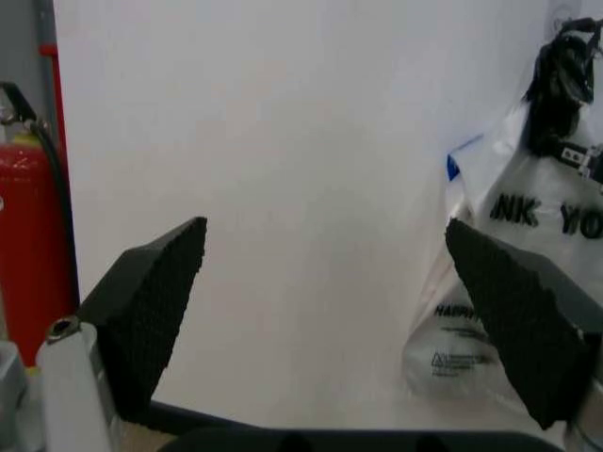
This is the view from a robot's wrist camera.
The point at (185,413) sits 627 mm from the camera.
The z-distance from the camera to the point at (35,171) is 556 mm.
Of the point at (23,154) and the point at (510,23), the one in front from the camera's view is the point at (510,23).
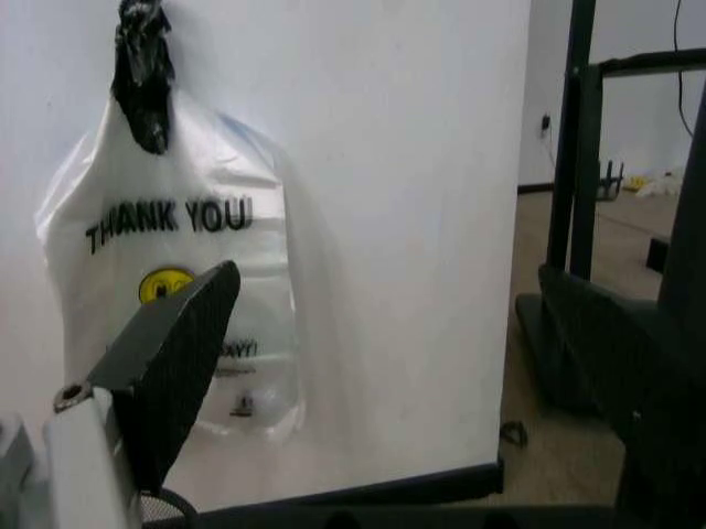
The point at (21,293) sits 489 mm from the camera.
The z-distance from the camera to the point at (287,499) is 619 mm.
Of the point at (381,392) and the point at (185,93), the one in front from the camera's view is the point at (185,93).
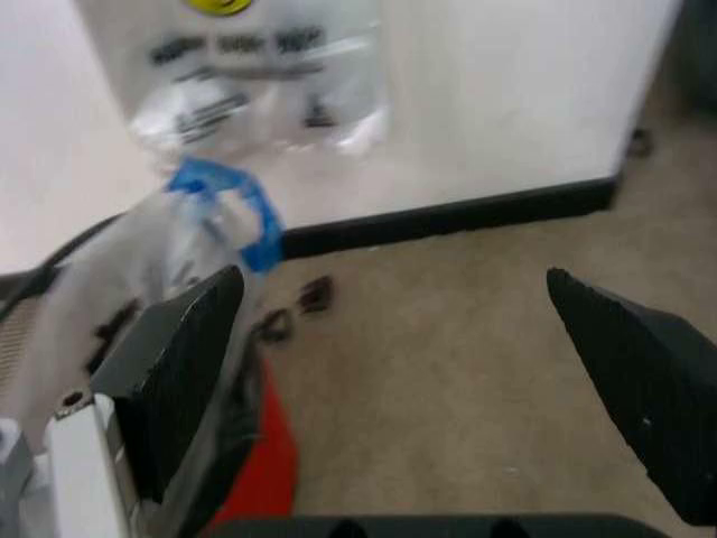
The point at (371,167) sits 539 mm from the camera.
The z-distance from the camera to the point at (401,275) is 592 mm.
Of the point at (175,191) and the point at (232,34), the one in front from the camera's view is the point at (175,191).
